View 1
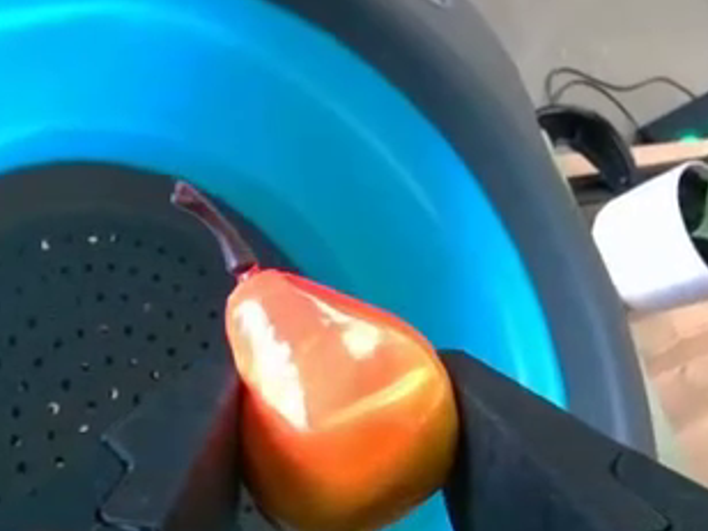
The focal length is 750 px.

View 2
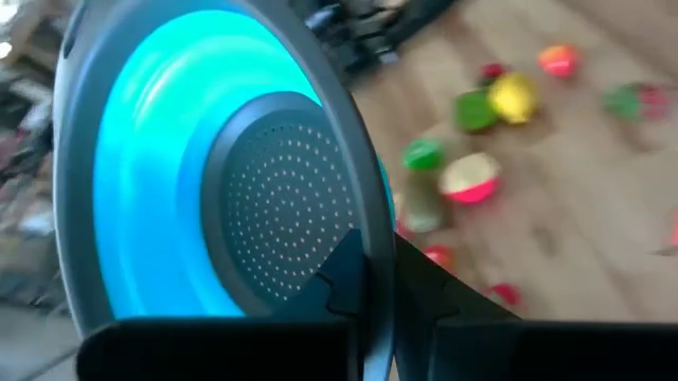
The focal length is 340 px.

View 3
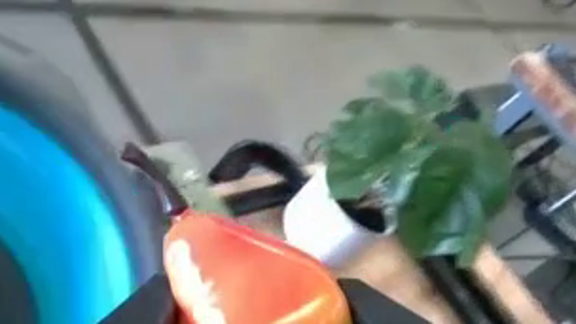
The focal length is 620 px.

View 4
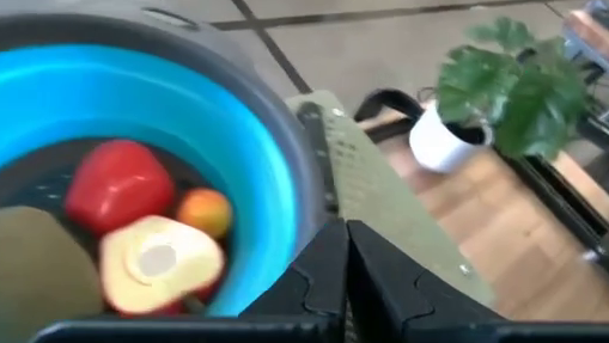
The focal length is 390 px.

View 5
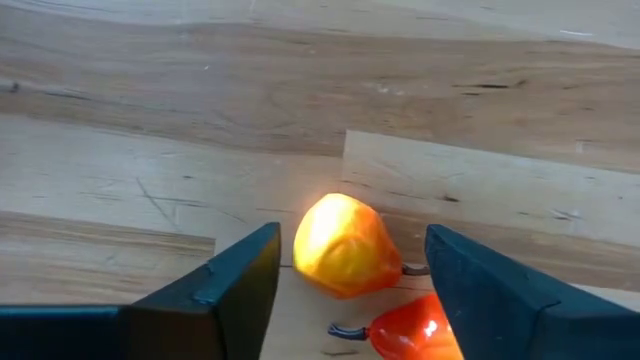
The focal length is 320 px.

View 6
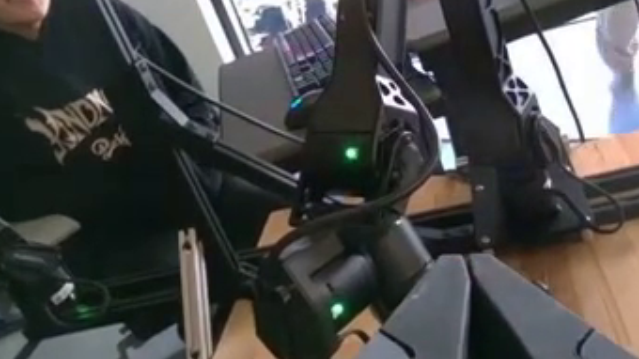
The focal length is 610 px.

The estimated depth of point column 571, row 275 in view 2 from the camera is 295 millimeters.
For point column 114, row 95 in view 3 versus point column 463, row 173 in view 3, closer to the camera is point column 463, row 173 in view 3.
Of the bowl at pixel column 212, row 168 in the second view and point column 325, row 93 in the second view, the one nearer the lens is point column 325, row 93 in the second view.
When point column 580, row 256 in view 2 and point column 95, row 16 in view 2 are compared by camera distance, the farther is point column 580, row 256 in view 2.
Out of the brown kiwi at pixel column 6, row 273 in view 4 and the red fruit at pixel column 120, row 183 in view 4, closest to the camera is the brown kiwi.
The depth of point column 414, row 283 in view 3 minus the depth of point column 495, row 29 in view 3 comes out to -4664 millimeters.
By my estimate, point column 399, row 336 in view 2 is 78 millimeters from the camera.
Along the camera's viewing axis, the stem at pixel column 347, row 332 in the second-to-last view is 115 millimeters out.
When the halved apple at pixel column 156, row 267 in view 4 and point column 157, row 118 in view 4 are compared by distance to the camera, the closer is the halved apple at pixel column 156, row 267 in view 4.
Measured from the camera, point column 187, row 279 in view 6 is 689 millimeters away.
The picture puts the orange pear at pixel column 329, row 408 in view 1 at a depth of 83 millimeters.
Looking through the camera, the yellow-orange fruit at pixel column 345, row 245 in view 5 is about 84 millimeters away.
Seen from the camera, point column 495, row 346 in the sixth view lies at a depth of 79 millimeters.
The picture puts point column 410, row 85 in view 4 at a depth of 2377 millimeters.
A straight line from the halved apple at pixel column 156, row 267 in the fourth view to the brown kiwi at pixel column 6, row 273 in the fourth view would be 57 millimeters long.
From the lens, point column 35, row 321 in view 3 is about 269 millimeters away.
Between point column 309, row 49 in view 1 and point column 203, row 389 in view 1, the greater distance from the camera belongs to point column 309, row 49 in view 1.
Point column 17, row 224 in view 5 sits 107 millimeters from the camera.
